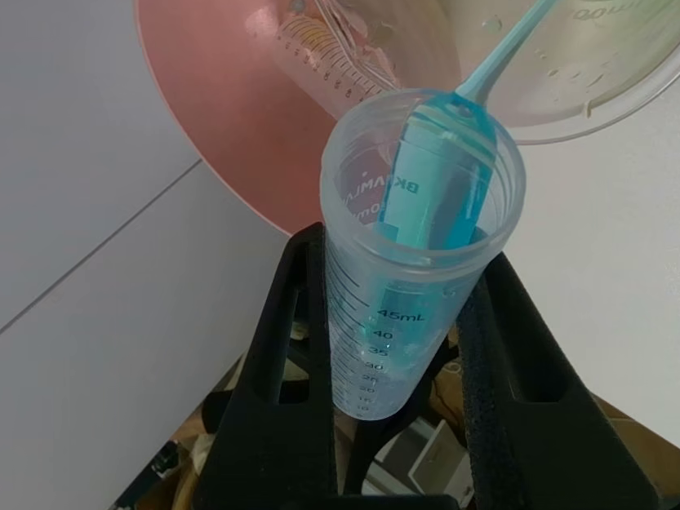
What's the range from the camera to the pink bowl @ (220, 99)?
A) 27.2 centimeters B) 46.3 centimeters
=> A
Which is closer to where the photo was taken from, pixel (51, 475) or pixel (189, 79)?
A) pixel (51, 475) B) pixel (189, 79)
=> B
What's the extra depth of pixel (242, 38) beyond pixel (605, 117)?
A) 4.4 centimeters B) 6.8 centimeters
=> A
